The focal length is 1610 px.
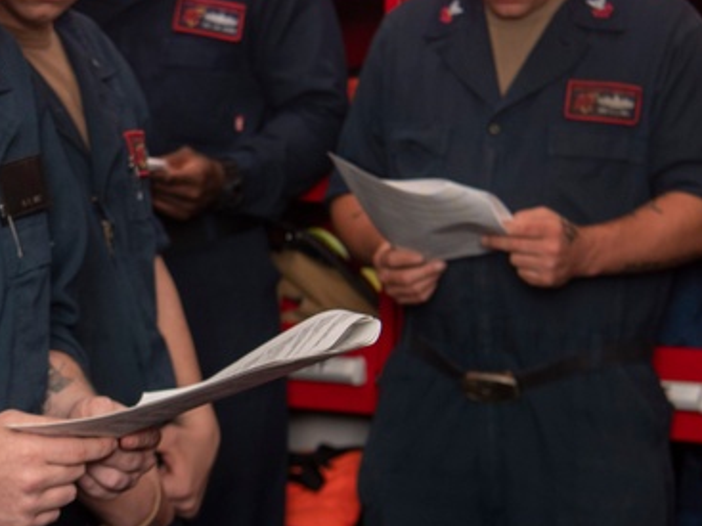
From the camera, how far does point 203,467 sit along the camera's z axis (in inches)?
104

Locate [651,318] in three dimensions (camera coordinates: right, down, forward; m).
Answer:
(0.61, 0.11, 3.30)

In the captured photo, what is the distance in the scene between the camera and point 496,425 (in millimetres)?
3202

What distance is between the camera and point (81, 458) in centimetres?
193

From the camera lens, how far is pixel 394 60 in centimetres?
345

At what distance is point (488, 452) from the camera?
3.20 metres

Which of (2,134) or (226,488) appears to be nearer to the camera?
(2,134)

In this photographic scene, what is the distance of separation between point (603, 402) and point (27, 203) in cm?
144

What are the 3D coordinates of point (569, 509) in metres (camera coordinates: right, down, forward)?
(0.42, 0.47, 3.15)

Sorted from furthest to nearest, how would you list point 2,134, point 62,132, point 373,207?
point 373,207, point 62,132, point 2,134

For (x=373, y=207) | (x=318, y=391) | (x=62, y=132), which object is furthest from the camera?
(x=318, y=391)

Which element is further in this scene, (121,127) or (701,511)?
(701,511)

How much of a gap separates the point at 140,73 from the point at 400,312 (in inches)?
32.4

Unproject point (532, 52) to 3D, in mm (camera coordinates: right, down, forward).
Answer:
(368, -427, 3271)

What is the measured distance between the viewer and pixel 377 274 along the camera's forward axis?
333 centimetres

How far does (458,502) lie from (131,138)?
106 centimetres

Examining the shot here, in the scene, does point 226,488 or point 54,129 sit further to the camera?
point 226,488

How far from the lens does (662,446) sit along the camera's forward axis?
10.6 feet

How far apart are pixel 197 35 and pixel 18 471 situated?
1.75m

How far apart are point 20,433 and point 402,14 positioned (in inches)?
71.9

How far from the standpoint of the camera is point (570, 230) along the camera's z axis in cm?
312

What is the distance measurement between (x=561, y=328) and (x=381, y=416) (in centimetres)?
43

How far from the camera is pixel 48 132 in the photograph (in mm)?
2291
